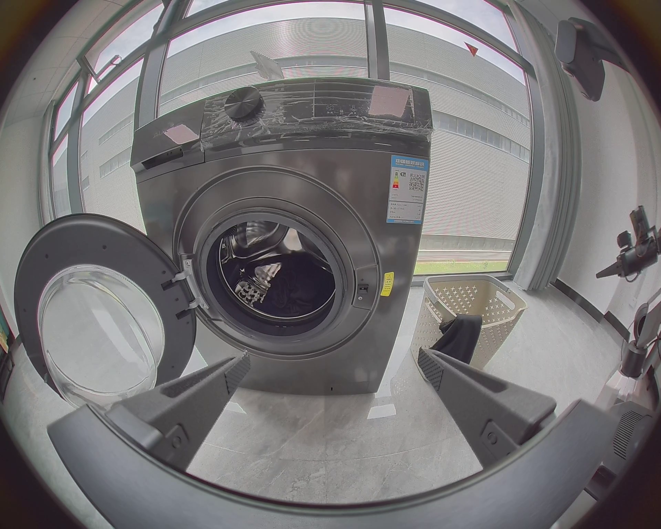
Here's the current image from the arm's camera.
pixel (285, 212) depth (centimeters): 28.9
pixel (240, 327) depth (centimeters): 40.5
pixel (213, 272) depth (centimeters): 37.9
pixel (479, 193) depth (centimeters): 99.5
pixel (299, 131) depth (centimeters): 22.2
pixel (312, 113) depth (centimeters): 21.1
